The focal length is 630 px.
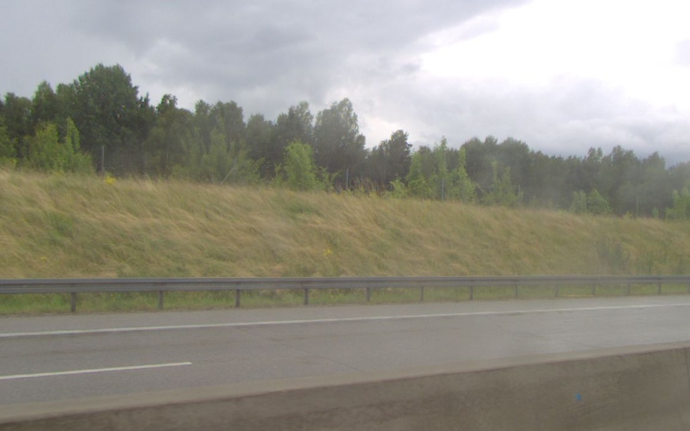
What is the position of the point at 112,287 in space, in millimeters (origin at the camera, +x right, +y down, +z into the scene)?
(-6602, 1982, 17788)

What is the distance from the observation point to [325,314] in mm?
13824

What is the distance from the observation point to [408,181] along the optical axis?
3579 cm

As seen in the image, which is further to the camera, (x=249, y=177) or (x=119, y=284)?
(x=249, y=177)

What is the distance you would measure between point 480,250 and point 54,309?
1858cm

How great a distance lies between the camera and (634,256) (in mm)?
31443

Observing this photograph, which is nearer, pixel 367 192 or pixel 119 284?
pixel 119 284

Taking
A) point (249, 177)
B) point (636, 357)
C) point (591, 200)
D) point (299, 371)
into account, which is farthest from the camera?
point (591, 200)

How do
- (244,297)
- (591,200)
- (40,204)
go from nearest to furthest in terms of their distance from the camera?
(244,297) < (40,204) < (591,200)

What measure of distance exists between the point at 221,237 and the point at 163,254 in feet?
9.17

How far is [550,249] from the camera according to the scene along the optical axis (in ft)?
98.7

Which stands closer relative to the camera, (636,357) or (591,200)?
(636,357)

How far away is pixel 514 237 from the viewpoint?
30050 mm

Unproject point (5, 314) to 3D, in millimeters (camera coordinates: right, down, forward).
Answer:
(-6826, 1914, 12506)

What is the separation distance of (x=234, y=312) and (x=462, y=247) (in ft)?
51.5

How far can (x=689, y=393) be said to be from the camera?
15.2 ft

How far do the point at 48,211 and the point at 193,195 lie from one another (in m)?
5.39

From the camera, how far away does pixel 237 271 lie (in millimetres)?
20005

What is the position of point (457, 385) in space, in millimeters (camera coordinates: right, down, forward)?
(629, 917, 3532)

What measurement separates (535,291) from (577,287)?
362 centimetres

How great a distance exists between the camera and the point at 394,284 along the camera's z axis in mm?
22735

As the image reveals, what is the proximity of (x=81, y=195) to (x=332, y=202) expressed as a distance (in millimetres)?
10111

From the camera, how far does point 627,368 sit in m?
4.34
